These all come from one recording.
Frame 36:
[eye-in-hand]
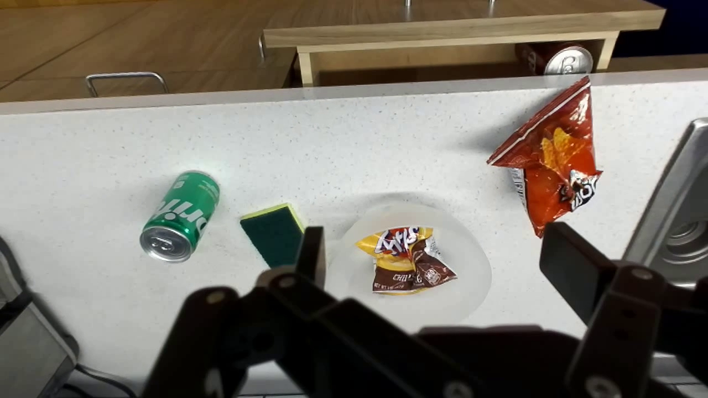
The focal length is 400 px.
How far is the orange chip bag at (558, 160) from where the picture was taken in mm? 416mm from the camera.
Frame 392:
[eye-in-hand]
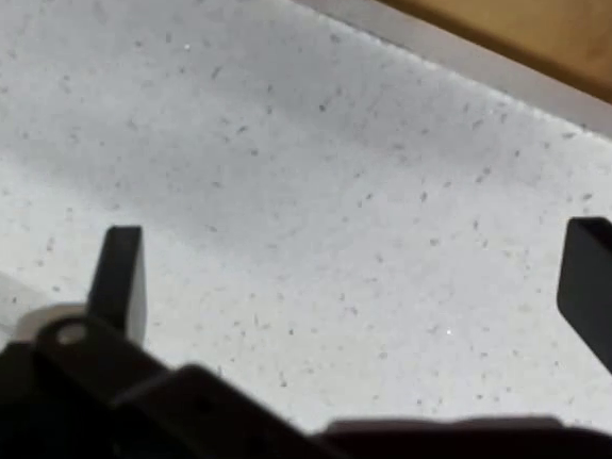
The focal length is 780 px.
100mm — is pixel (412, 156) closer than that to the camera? no
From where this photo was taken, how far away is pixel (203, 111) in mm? Maybe 224mm.
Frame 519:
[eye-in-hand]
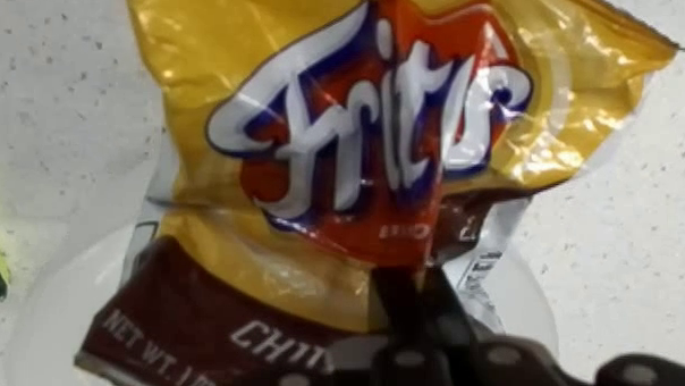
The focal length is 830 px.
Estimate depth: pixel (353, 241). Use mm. 165mm or so.
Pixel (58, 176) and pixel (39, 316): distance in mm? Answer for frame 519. 86mm or so.
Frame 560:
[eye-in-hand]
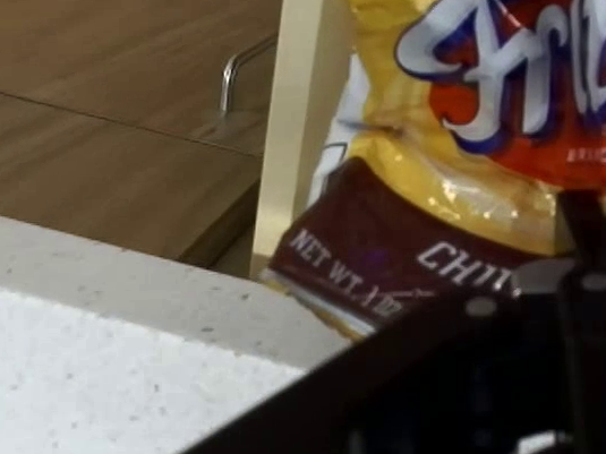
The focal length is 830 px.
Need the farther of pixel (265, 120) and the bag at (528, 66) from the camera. It's pixel (265, 120).
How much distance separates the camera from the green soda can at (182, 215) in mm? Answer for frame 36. Depth: 430mm.
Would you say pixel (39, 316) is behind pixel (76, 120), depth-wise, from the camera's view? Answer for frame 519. no
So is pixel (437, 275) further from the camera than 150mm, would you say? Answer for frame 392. yes
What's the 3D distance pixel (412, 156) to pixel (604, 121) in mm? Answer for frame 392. About 58mm.
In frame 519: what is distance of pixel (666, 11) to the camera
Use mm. Somewhere near 324mm.
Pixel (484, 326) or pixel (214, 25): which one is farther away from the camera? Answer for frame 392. Probably pixel (484, 326).
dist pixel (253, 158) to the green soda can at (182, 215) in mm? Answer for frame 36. Somewhere around 105mm.
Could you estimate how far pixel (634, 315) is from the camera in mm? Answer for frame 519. Maybe 424mm.
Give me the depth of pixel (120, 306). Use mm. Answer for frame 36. The depth is 652mm.
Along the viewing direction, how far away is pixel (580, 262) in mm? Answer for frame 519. Somewhere near 398mm.
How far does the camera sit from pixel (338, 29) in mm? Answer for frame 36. Roughly 440mm from the viewpoint.
